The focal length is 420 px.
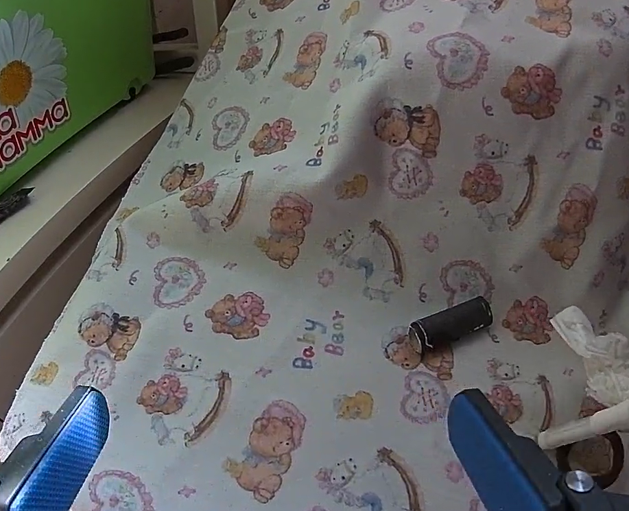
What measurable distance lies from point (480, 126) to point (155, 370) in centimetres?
21.2

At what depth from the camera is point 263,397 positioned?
19.1 cm

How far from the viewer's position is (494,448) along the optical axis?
0.082m

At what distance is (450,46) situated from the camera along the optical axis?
0.198 m

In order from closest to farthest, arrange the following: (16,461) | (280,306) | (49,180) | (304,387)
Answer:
(16,461) → (304,387) → (280,306) → (49,180)

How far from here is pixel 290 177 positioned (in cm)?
23.1

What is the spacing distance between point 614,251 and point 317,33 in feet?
0.780

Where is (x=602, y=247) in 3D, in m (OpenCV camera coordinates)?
(0.169, -0.006, 0.204)

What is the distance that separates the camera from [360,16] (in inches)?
9.42

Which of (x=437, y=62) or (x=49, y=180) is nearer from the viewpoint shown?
(x=437, y=62)

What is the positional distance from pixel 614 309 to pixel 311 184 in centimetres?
20.5

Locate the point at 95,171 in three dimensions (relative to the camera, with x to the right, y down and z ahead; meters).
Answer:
(-0.173, -0.068, 0.298)

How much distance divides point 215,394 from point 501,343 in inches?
6.11

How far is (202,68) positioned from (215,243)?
0.538 ft

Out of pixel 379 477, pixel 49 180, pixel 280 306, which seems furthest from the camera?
pixel 49 180

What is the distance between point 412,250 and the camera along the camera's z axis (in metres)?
0.239

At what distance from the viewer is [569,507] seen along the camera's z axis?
0.059 metres

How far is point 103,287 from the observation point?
225 mm

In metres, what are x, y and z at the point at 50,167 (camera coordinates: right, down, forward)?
(-0.225, -0.078, 0.306)

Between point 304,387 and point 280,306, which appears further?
point 280,306

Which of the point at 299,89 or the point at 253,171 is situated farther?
the point at 299,89

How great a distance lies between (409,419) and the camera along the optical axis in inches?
7.25

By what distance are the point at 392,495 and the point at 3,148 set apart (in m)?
0.337
